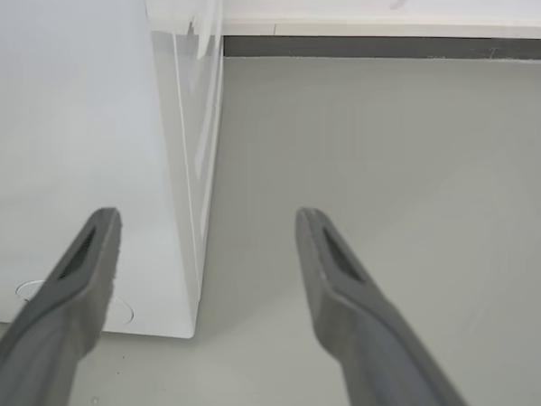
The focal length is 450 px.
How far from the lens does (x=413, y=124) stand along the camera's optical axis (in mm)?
753

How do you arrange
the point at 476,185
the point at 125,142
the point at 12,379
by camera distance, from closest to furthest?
the point at 12,379
the point at 125,142
the point at 476,185

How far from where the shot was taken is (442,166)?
2.285ft

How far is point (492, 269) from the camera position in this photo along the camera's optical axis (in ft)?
1.923

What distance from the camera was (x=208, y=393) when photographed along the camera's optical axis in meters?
0.458

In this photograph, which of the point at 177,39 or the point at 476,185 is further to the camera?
the point at 476,185

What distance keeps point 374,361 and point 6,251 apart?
348mm

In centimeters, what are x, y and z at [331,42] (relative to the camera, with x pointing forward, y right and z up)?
(85.1, 11.2, 30.3)

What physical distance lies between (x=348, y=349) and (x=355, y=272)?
1.6cm

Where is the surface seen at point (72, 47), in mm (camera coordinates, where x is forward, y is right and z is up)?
(196, -94, 74)

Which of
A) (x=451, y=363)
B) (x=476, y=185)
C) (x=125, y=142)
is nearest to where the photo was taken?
(x=125, y=142)

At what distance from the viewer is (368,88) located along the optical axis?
813mm

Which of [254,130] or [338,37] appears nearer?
[254,130]

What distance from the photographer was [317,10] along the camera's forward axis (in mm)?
808

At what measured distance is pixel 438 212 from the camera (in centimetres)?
63.9

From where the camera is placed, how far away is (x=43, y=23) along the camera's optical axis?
0.185m

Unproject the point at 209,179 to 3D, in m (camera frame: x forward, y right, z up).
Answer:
(0.571, -0.081, 0.032)

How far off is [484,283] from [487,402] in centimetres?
14.5

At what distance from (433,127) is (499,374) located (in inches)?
15.48

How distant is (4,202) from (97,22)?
165 millimetres

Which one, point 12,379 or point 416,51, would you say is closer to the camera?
point 12,379

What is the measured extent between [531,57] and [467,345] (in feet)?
1.997

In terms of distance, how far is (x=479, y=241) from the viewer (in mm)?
612
